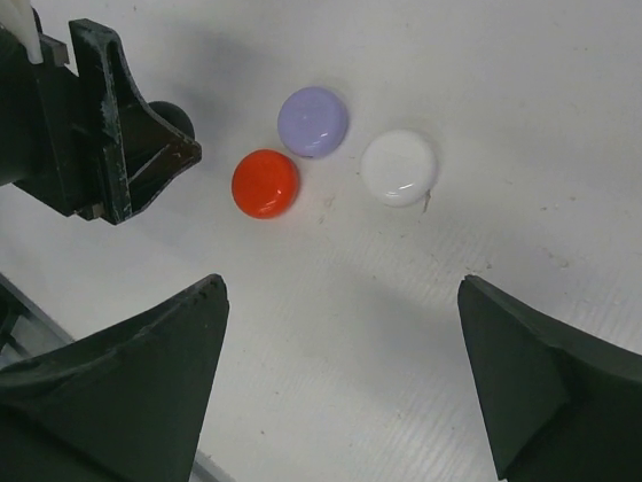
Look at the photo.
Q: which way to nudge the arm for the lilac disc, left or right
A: left
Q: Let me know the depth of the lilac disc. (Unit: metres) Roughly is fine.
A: 0.30 meters
